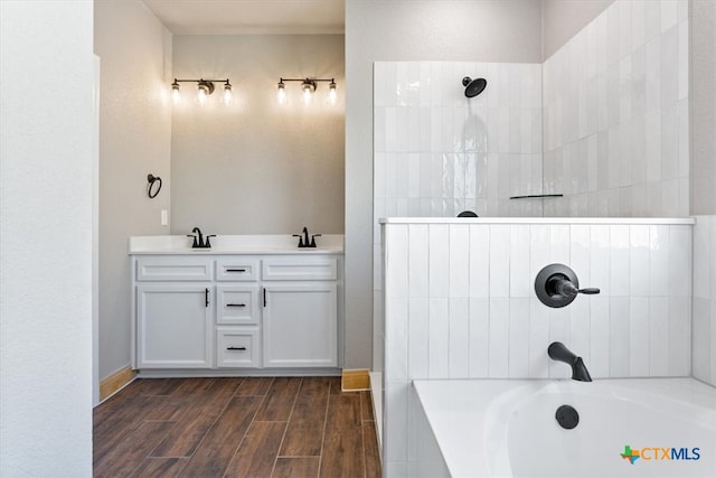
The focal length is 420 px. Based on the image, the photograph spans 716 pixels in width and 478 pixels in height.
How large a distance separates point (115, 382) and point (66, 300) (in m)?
2.04

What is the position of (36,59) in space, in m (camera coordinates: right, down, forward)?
(-0.66, -0.37, 0.85)

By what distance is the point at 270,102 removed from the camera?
11.2 feet

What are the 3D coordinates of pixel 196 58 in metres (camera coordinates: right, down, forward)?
(-1.33, -1.48, 3.43)

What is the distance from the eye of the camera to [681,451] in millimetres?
1168

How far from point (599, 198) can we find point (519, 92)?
1.03m

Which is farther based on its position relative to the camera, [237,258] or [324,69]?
[324,69]

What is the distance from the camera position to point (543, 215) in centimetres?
273

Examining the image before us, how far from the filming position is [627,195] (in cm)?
187

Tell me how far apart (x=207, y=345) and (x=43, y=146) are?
7.19 ft

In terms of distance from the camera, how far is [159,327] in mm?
2824

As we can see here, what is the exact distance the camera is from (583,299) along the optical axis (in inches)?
56.5

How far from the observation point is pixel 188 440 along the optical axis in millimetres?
2002

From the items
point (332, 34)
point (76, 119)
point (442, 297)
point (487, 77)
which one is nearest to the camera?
point (76, 119)

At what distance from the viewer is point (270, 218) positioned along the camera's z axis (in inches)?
135

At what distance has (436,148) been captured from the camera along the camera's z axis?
2740 mm

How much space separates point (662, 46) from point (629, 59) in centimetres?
21

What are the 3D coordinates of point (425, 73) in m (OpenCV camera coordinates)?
(0.44, -1.08, 2.73)

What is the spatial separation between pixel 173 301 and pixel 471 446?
239cm

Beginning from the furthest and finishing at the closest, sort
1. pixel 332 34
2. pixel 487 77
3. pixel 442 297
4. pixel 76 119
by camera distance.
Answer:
pixel 332 34, pixel 487 77, pixel 442 297, pixel 76 119

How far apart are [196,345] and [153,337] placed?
11.3 inches

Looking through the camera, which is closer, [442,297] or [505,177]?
[442,297]

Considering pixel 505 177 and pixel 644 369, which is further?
pixel 505 177
